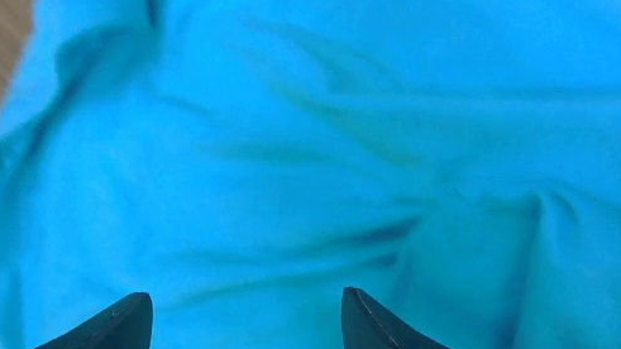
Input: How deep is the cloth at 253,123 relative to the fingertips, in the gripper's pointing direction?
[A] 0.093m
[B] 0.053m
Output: [A] 0.093m
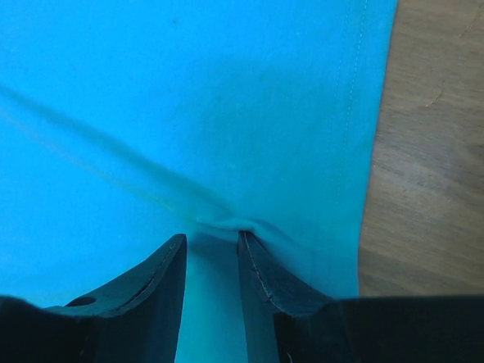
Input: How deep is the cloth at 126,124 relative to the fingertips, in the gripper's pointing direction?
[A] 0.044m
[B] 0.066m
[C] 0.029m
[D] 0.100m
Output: [A] 0.044m
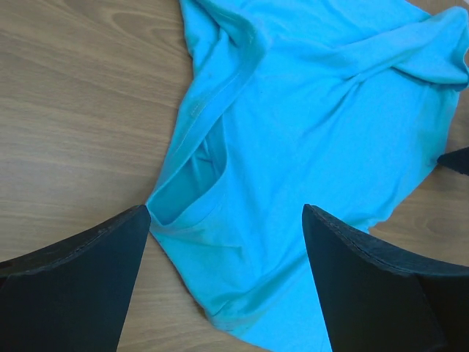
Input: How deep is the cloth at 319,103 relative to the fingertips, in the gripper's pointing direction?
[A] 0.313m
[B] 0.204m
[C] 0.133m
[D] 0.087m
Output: [B] 0.204m
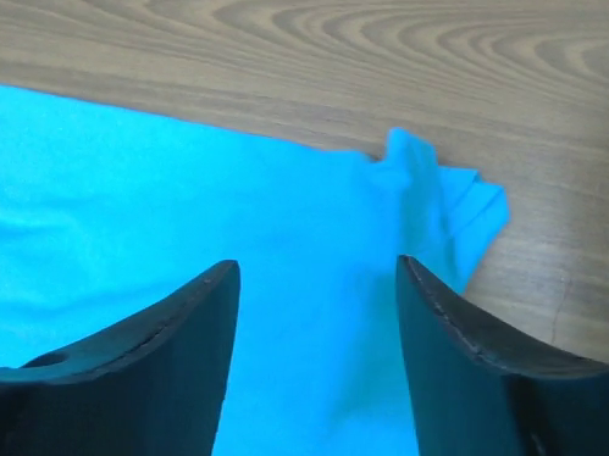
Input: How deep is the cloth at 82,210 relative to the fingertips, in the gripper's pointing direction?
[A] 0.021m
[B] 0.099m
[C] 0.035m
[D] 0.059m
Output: [B] 0.099m
